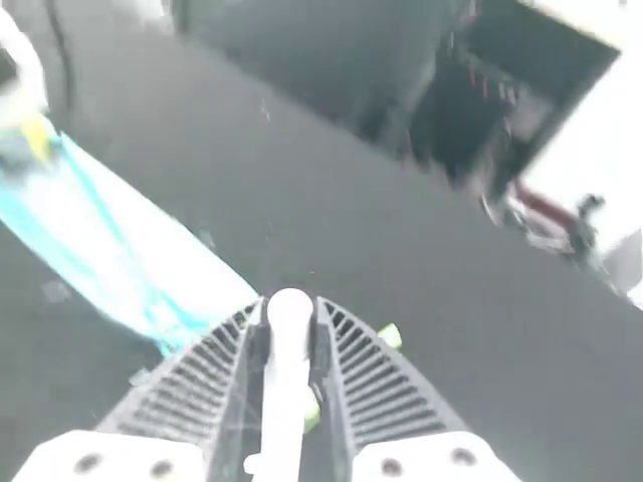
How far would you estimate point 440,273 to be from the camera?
43.9 centimetres

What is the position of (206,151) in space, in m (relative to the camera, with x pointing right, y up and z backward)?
(-0.127, 0.093, -0.466)

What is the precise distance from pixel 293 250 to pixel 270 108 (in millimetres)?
207

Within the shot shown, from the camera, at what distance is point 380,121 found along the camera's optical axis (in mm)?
805

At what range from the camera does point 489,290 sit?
0.440 metres

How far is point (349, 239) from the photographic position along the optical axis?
43.8cm

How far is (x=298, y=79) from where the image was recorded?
2.438 feet

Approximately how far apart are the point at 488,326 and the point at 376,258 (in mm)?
119

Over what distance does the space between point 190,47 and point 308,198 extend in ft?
0.892

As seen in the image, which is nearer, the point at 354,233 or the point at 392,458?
the point at 392,458

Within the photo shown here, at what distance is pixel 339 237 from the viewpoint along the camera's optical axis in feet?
1.432

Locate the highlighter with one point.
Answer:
(391, 336)

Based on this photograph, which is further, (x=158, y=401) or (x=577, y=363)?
(x=577, y=363)

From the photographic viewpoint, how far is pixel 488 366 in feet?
1.266

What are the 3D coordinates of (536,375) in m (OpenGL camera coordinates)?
(0.177, -0.115, -0.391)

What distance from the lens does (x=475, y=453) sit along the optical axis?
0.250 feet

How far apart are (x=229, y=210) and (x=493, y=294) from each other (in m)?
0.265

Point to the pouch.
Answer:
[122, 261]

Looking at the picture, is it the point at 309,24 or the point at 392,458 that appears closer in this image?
the point at 392,458
